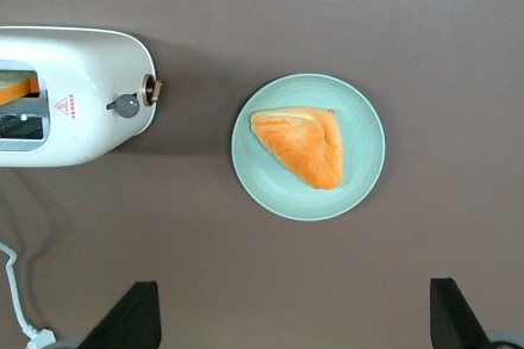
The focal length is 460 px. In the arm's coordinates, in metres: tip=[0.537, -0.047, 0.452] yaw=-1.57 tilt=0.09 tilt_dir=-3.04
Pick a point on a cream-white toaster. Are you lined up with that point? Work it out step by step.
Cream-white toaster: pixel (74, 136)
Where the gripper would land: (318, 84)
Error right in the image ≈ -0.234 m
Error up in the image ≈ -0.024 m
Image right, in the arm's axes = (cos(yaw), sin(yaw)) = (cos(-1.57), sin(-1.57)) = (0.001, -1.000)
Image up, in the arm's axes = (-sin(yaw), cos(yaw)) = (1.000, 0.001)
Move = error right × image right + error up × image up = -0.234 × (0.001, -1.000) + (-0.024) × (1.000, 0.001) = (-0.024, 0.234) m
New position = tip + move = (0.537, -0.047) + (-0.024, 0.234) = (0.513, 0.187) m
Distance to move = √((-0.024)² + 0.234²) = 0.235 m
Lined up (within 0.02 m)? 0.235 ≥ 0.02, so no
